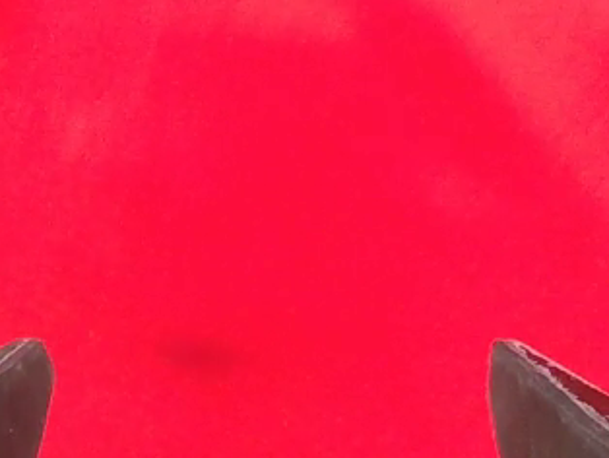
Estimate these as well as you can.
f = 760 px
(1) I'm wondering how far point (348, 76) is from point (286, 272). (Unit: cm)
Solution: 6.0 cm.
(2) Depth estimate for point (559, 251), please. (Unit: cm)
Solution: 22.8 cm.
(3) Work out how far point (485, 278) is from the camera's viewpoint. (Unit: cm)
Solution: 22.7 cm.
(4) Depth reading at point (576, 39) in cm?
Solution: 22.4 cm.
